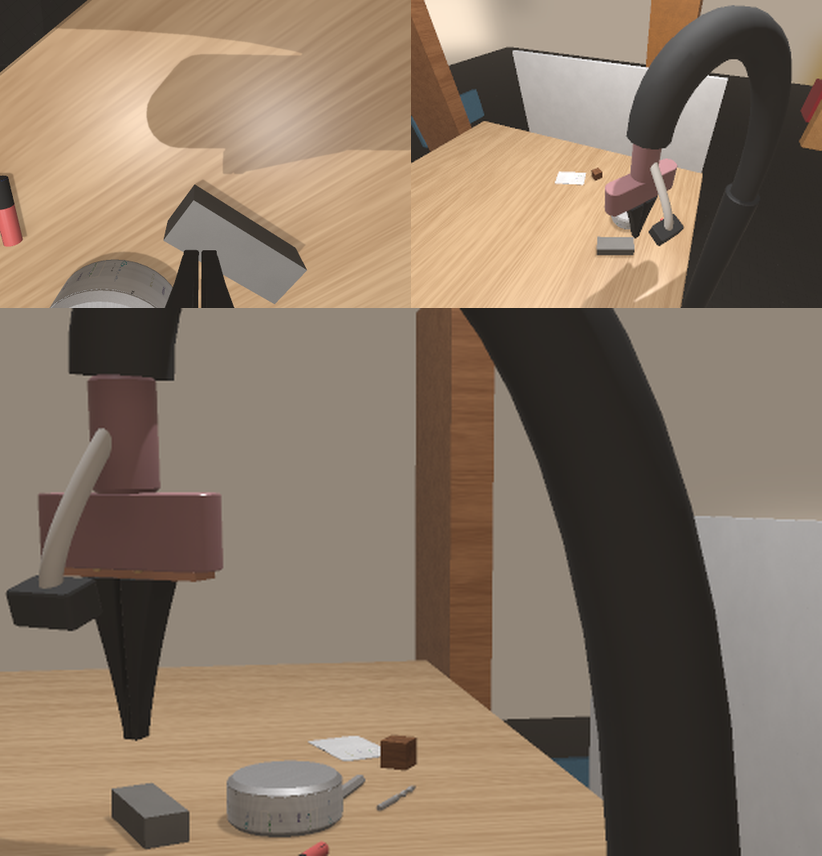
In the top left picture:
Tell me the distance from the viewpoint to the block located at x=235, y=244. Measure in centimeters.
Around 16.3 cm
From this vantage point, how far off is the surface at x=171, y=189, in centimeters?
Around 17.6 cm
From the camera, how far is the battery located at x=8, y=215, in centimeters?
Around 17.0 cm
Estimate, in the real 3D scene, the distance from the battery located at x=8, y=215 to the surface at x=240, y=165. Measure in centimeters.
Around 14.4 cm
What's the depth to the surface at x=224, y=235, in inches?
Around 6.3 in
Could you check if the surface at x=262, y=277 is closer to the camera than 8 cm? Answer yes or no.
No
